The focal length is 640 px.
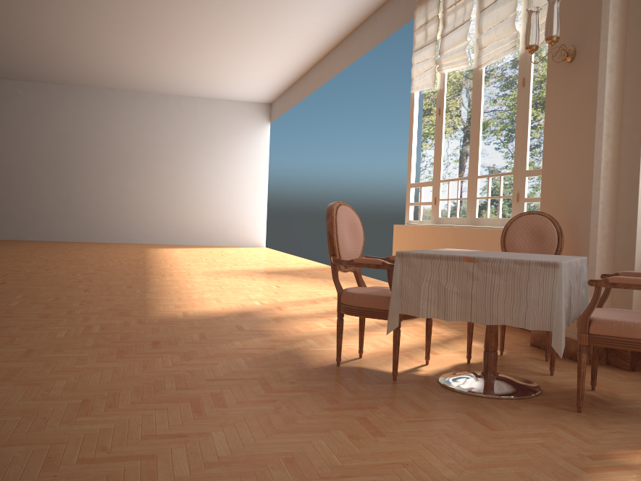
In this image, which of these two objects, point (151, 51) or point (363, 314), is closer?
point (363, 314)

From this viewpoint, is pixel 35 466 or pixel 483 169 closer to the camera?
pixel 35 466

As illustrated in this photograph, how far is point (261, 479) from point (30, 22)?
1119 cm

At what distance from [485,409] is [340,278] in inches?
248

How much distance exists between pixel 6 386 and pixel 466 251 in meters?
2.39

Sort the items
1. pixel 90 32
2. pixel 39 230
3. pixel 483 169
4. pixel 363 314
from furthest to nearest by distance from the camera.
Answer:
pixel 39 230 → pixel 90 32 → pixel 483 169 → pixel 363 314

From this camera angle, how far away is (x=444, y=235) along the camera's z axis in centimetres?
662

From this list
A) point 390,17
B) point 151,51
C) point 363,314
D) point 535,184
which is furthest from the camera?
point 151,51

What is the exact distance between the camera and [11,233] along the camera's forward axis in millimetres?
16269

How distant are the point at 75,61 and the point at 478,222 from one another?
1076 centimetres

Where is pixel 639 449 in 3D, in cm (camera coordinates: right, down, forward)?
(120, 79, 242)

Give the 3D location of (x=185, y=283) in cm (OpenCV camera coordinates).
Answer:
(-160, 51, 763)

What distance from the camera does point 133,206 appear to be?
17.0 metres

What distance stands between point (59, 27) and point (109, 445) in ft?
35.2

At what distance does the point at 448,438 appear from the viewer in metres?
2.46

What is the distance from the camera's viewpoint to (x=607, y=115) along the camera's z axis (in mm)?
3868

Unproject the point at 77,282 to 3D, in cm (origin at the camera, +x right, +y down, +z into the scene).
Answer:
(-274, 48, 724)

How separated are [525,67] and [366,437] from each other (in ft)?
13.6

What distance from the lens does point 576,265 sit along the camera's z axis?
3101mm

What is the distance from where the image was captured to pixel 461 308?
2.98 meters

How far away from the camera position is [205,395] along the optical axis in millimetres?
2909

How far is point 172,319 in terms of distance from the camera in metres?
4.97

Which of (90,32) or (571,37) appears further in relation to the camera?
(90,32)
